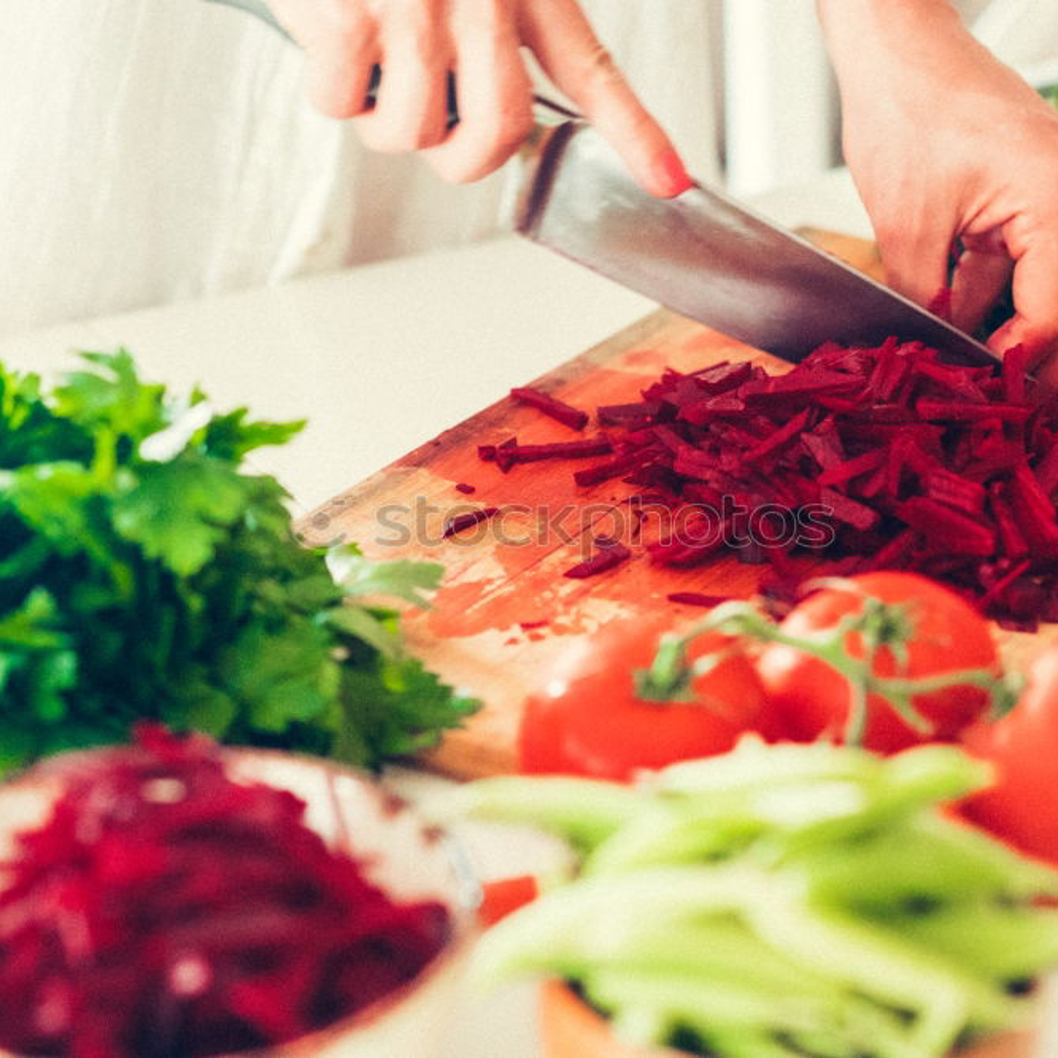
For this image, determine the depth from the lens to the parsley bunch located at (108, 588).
~652 mm

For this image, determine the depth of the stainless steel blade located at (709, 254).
~929 mm

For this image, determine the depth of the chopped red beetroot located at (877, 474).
~847 mm

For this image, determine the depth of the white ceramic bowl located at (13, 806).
~578 mm

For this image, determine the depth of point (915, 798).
~545 mm

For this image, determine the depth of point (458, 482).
~897 mm

